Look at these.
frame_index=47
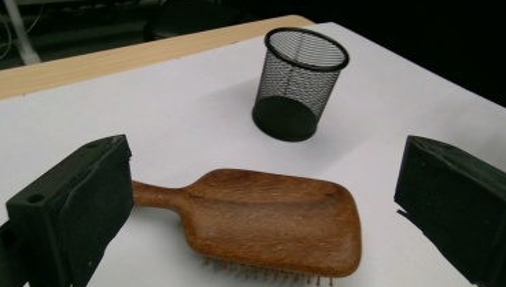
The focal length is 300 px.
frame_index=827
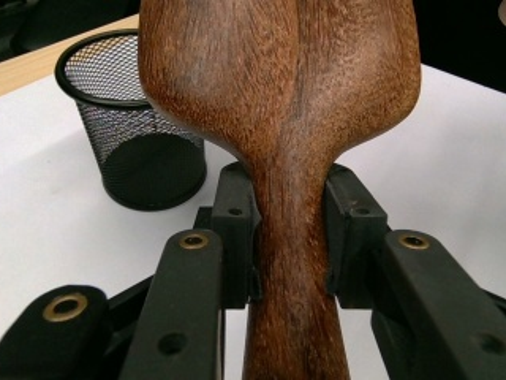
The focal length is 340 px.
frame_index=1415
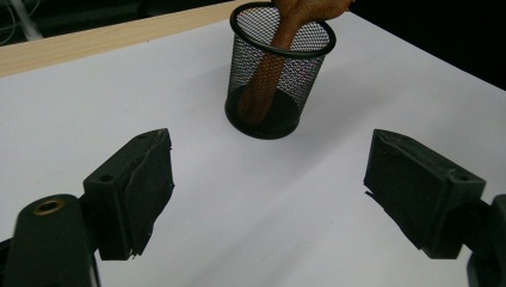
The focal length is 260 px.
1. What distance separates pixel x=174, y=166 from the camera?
about 227 millimetres
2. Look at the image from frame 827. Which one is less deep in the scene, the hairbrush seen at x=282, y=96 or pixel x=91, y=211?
the hairbrush seen at x=282, y=96
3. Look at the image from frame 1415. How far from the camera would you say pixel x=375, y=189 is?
about 95 millimetres
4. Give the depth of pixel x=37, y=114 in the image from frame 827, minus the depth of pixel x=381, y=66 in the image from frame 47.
-218 millimetres
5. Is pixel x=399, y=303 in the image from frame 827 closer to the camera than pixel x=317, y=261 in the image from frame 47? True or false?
true
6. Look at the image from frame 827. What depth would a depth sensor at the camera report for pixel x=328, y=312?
about 81 millimetres
